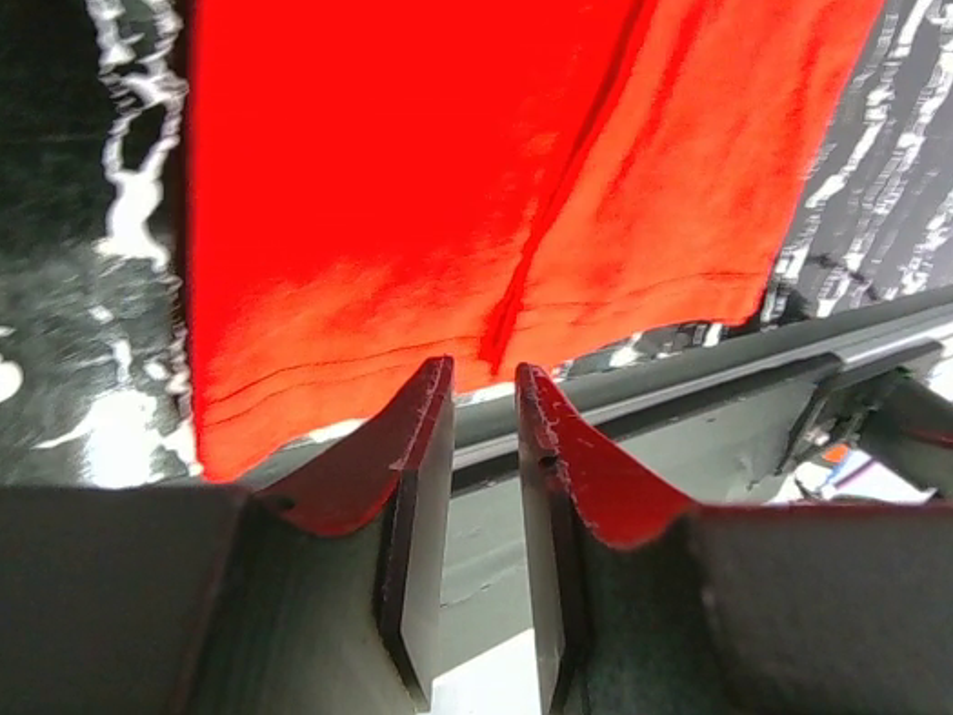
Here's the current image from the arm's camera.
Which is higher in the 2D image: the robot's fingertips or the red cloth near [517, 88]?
The red cloth near [517, 88].
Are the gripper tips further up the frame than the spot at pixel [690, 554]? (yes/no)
Yes.
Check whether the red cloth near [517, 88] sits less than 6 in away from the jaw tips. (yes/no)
Yes.
